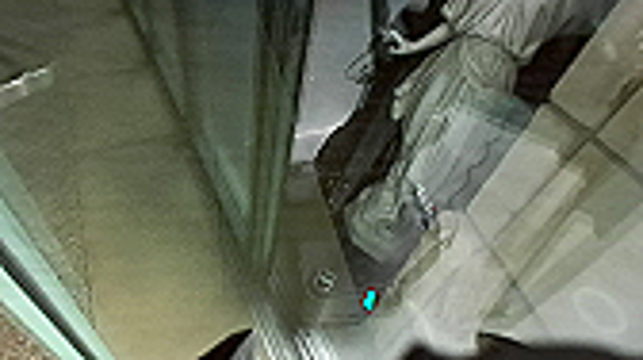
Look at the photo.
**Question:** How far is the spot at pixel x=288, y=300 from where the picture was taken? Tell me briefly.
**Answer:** The depth is 125 centimetres.

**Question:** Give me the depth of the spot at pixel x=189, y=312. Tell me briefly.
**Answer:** I'd say 131 centimetres.

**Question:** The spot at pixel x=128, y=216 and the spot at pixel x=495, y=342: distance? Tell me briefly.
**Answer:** Around 166 centimetres, point to point.

